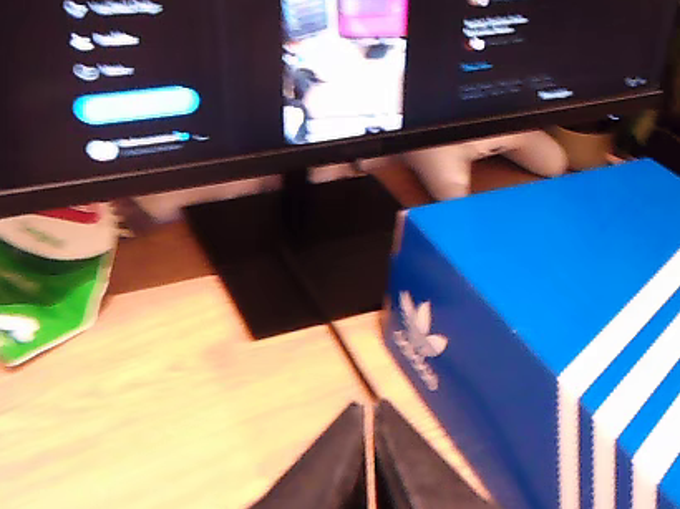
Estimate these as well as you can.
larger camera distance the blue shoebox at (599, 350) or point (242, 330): Point (242, 330).
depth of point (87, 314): 0.521 m.
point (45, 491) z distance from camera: 0.409 m.
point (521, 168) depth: 0.762 m.
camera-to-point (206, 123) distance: 0.459 m.
